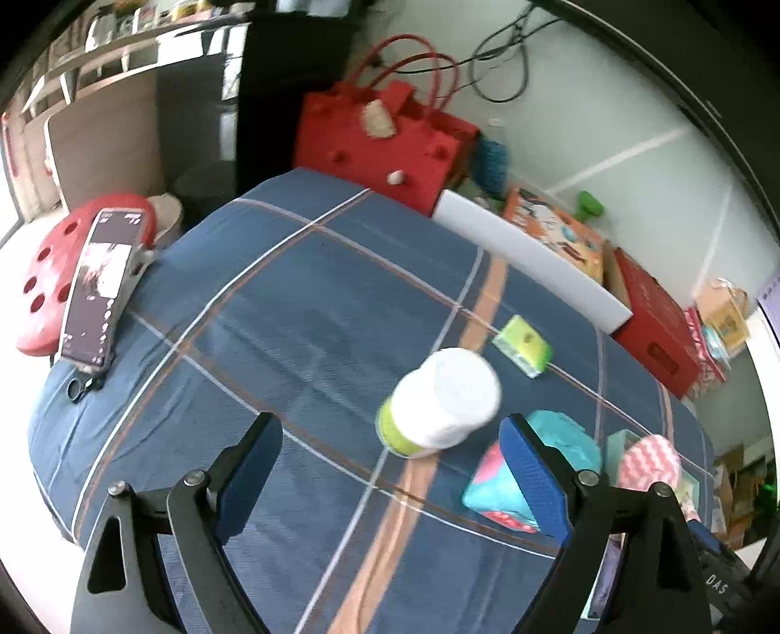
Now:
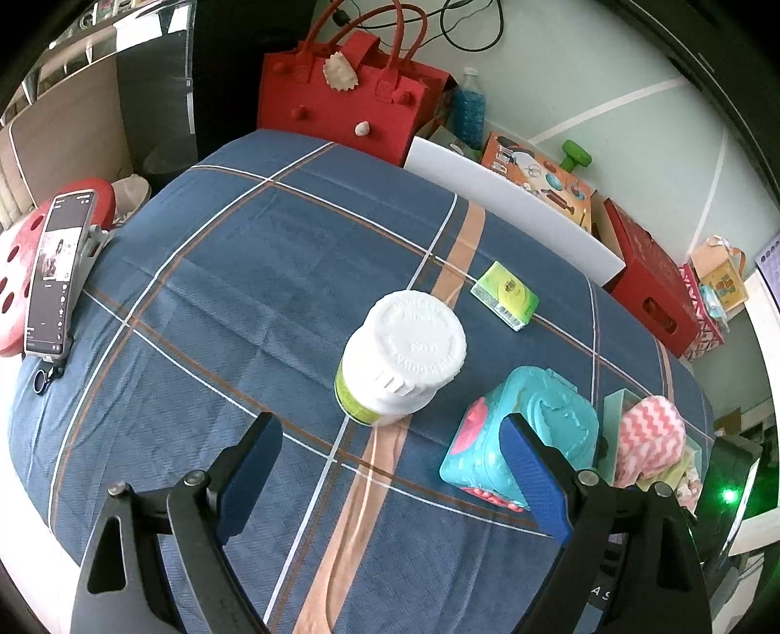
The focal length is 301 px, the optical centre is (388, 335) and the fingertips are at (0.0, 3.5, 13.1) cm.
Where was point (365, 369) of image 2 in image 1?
[417, 409]
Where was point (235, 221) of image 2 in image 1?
[282, 262]
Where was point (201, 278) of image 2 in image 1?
[252, 314]
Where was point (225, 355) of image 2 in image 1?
[276, 388]
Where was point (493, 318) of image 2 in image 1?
[512, 366]
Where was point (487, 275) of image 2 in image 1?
[508, 327]
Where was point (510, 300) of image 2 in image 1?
[528, 351]
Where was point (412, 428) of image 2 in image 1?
[441, 461]
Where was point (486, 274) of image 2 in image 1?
[507, 326]
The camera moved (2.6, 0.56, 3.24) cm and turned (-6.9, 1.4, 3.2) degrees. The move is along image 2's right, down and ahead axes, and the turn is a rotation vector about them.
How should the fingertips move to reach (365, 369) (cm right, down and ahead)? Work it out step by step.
Match in image 1: (417, 409)
Lens distortion: small
Without the rotation = (417, 409) rotated by (6.9, -1.4, -3.2) degrees = (412, 370)
Parallax in x = 412 - 365 = 47 px
Pixels from centre = 412 - 388 = 24 px
Depth = (focal length · move right - pixels from centre · move ahead) / parallax = (301 · 2.6 - 24 · 3.24) / 47 = (782.6 - 77.76) / 47 = 704.84 / 47 = 15.0 cm
Right of the camera = (x - centre x) · depth / focal length = (365 - 388) · 15.0 / 301 = -1.1 cm
Down from the camera = (y - centre y) · depth / focal length = (369 - 335) · 15.0 / 301 = 1.7 cm
From the fingertips = (right, down, depth) - fingertips = (-1.1, 1.7, 15.0) - (0.0, 3.5, 13.1) = (-1.1, -1.8, 1.9) cm
Between the fingers? no
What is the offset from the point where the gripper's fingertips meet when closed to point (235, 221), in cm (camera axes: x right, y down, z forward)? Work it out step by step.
Match in image 1: (282, 262)
Lens distortion: too large to triangulate
Depth ≈ 25.1 cm
Right of the camera ≈ -15.0 cm
Down from the camera ≈ -11.1 cm
From the fingertips = (right, down, depth) - fingertips = (-15.0, -11.1, 25.1) - (0.0, 3.5, 13.1) = (-15.0, -14.6, 12.0) cm
Between the fingers? no
